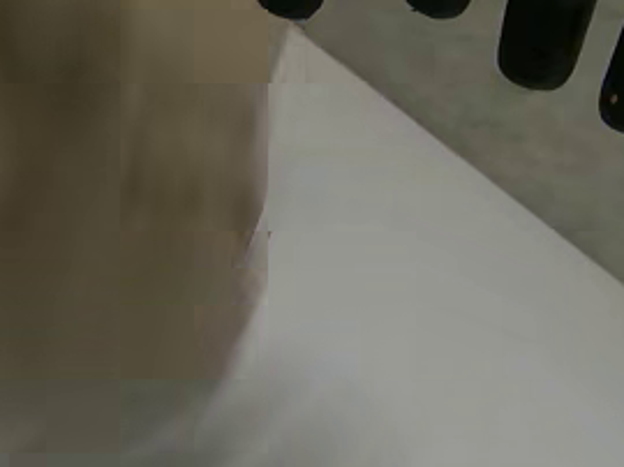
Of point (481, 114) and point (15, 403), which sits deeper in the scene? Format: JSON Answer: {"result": "point (481, 114)"}
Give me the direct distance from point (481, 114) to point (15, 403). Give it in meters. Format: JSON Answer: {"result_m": 0.519}
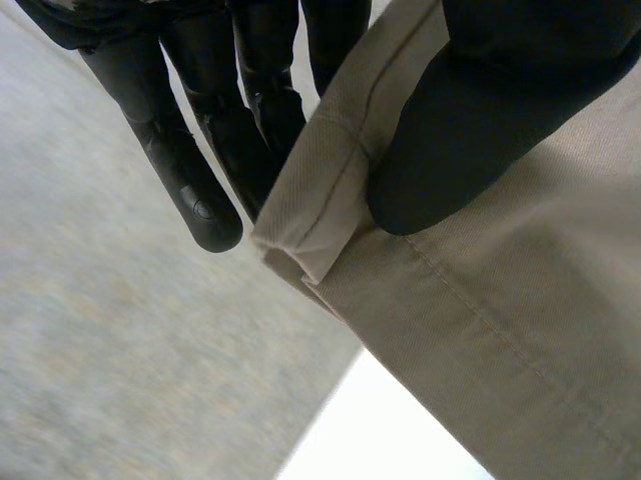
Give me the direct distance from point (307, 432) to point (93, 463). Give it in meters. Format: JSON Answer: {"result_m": 0.354}
